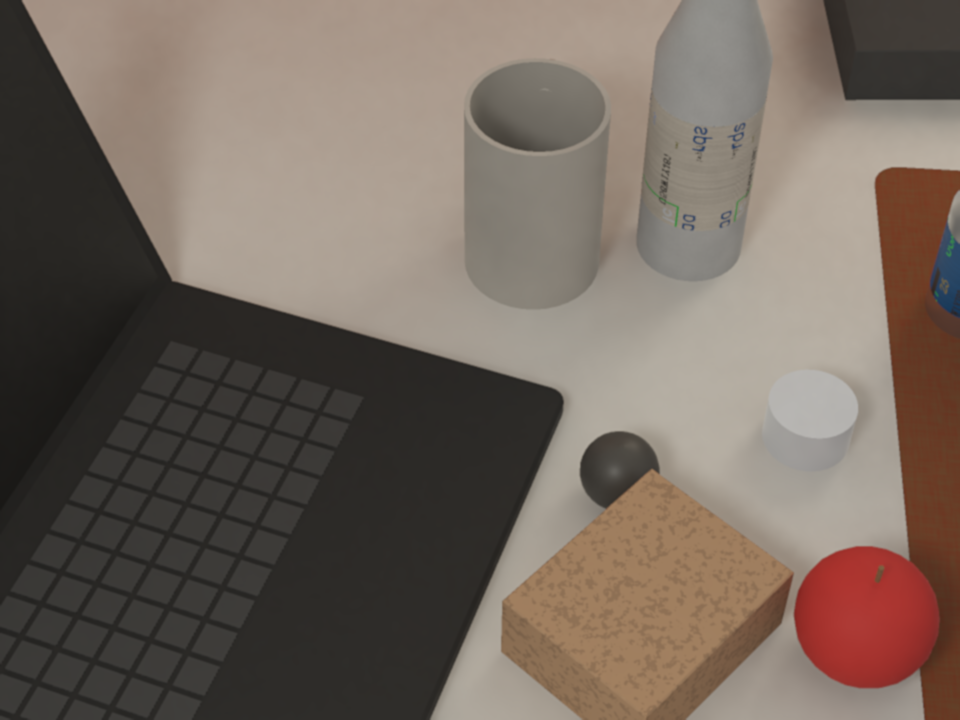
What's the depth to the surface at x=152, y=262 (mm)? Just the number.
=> 952
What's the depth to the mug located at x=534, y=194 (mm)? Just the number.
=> 903
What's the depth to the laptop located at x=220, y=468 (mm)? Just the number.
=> 881
